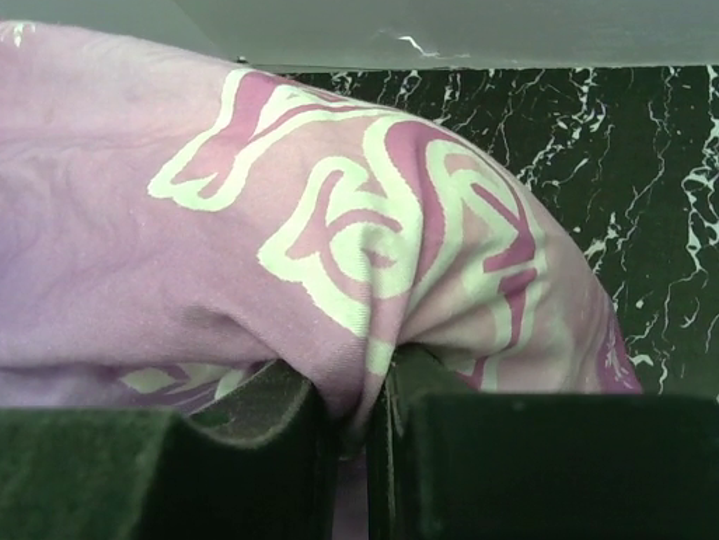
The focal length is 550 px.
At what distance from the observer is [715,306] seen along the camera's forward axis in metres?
0.421

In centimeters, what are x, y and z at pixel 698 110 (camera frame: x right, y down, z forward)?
(31.9, -15.0, 49.4)

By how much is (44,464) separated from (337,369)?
0.069m

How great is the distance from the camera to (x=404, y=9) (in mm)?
631

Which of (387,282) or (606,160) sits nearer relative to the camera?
(387,282)

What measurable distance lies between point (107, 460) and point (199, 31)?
3.092 ft

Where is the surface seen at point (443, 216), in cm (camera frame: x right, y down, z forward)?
(1.9, -1.2, 12.6)

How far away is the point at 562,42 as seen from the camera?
1.858 feet

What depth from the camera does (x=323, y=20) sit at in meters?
0.712

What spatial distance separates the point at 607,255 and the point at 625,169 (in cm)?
9.2

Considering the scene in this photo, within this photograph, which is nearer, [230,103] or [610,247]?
[230,103]

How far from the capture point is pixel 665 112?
20.01 inches

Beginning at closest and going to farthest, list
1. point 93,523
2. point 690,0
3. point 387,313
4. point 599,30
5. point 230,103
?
point 93,523, point 387,313, point 230,103, point 690,0, point 599,30

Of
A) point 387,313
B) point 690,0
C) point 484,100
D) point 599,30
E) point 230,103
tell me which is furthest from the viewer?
point 484,100

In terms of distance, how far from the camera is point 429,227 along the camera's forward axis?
0.401ft

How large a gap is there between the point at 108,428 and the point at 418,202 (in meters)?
0.094

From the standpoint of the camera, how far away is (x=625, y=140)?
1.690 feet

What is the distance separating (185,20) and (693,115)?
2.344 feet

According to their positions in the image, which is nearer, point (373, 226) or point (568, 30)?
point (373, 226)

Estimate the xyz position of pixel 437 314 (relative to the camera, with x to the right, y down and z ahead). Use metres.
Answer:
(0.017, 0.010, 0.119)

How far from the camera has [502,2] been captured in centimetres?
55.8

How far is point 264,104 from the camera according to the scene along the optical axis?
15.8 cm

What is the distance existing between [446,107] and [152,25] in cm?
46.5
